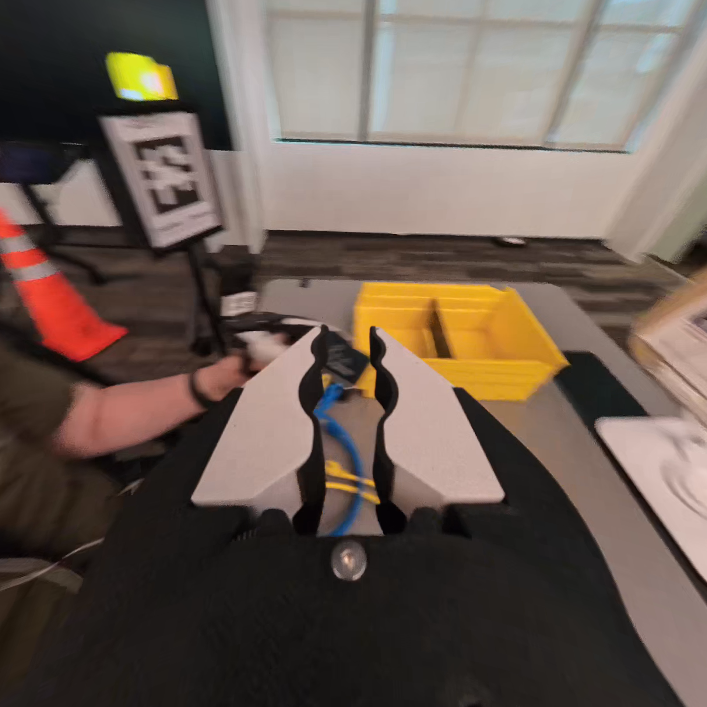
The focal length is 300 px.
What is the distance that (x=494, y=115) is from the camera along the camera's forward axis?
2347mm

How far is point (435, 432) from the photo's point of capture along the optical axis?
8.0 centimetres

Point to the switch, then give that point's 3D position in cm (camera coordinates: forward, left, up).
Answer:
(341, 359), at (31.8, 1.2, -0.7)

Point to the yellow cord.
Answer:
(346, 486)

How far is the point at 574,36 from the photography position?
2.073m

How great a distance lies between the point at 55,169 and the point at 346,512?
170.9cm

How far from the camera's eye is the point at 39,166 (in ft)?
3.808

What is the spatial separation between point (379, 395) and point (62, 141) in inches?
69.87

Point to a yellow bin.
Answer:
(458, 344)

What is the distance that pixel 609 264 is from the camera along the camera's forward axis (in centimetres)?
260.7

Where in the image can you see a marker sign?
(164, 179)

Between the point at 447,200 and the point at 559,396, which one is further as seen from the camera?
the point at 447,200

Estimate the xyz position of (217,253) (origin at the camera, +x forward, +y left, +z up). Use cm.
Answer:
(257.4, 117.8, 87.1)

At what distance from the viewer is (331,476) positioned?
0.390 m

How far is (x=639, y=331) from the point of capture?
1.298 ft

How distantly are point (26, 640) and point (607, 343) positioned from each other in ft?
3.086

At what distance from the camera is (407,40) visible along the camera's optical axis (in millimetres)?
2076

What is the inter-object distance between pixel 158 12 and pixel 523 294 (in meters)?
1.413

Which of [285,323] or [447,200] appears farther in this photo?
[447,200]

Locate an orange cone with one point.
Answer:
[50, 302]

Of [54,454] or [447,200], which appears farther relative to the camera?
[447,200]

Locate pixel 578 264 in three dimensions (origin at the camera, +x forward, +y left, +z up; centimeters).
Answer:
(258.6, -196.3, 77.9)

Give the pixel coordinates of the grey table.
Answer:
(536, 440)
